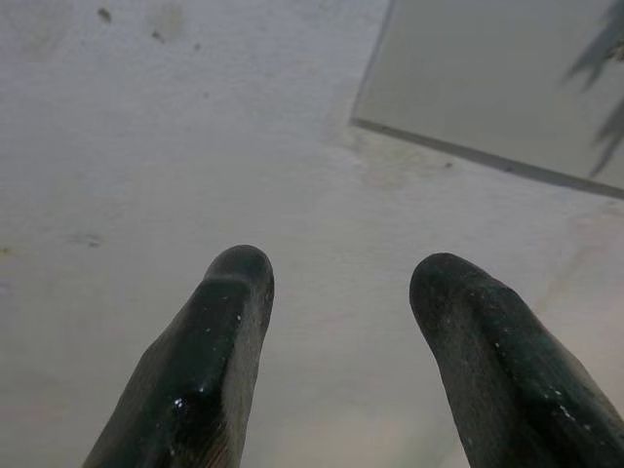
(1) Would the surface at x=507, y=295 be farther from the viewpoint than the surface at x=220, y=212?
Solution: Nope
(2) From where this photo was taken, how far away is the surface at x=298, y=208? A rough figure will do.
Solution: 35 centimetres
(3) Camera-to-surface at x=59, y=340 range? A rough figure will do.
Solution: 40 centimetres
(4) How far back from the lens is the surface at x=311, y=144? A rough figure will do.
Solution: 32 centimetres
